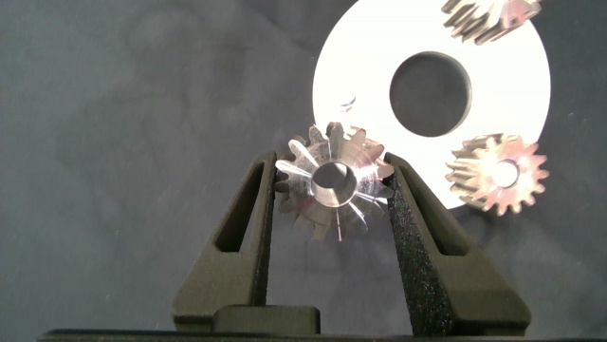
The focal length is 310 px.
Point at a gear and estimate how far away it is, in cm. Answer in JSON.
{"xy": [496, 175], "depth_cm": 15.6}
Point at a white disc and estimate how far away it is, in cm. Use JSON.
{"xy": [389, 29], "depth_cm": 17.8}
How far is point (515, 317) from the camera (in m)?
0.06
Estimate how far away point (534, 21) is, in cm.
18.2
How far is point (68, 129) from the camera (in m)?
0.19
